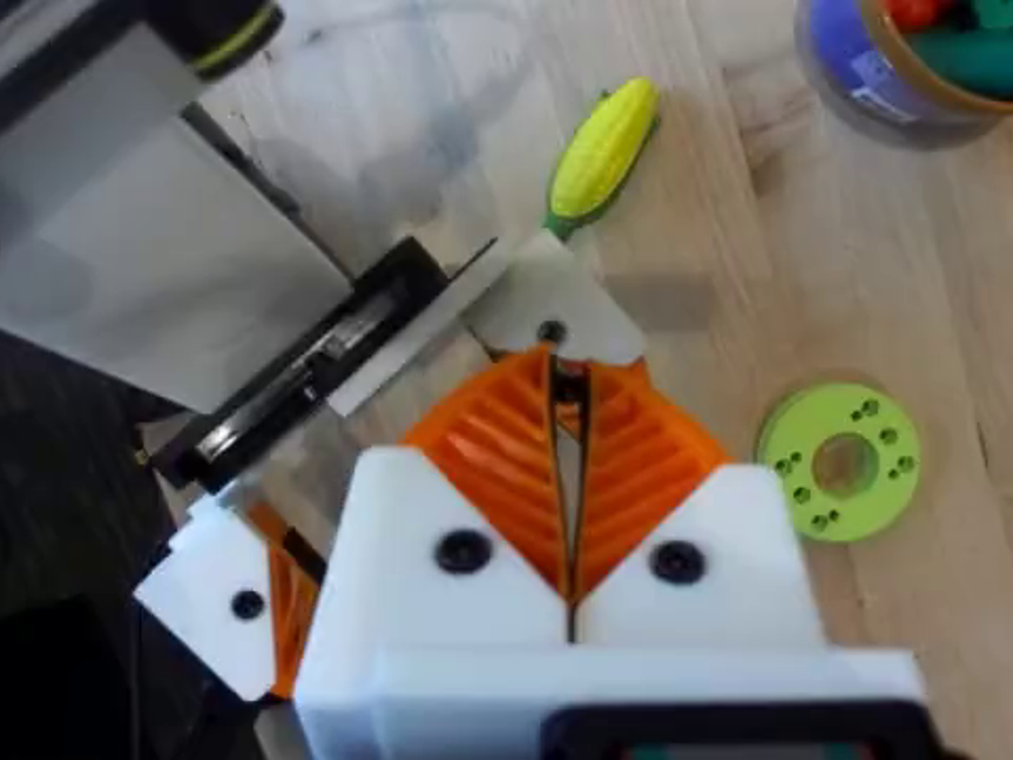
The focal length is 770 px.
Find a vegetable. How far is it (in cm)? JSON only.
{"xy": [604, 148], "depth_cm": 39.0}
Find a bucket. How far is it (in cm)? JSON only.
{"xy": [857, 74], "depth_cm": 37.8}
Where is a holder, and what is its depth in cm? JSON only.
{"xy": [551, 324], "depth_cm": 25.2}
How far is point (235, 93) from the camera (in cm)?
40.6
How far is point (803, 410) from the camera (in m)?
0.425
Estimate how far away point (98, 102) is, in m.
0.130
